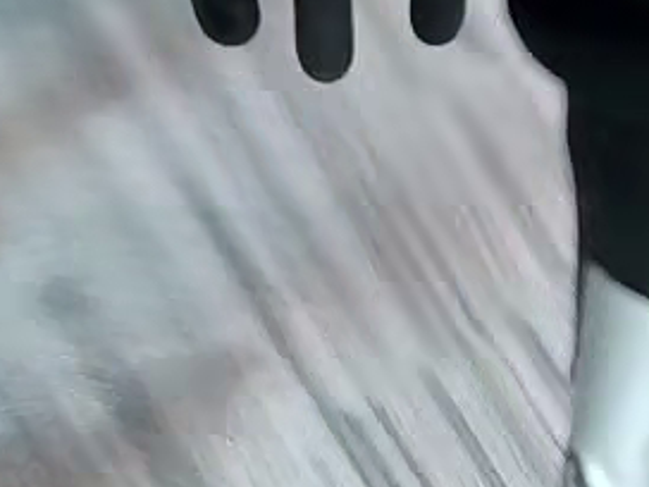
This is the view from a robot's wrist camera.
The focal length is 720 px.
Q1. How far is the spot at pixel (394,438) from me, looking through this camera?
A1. 0.595 m

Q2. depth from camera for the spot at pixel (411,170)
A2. 0.603 m

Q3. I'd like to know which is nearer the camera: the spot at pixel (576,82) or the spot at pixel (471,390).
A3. the spot at pixel (576,82)

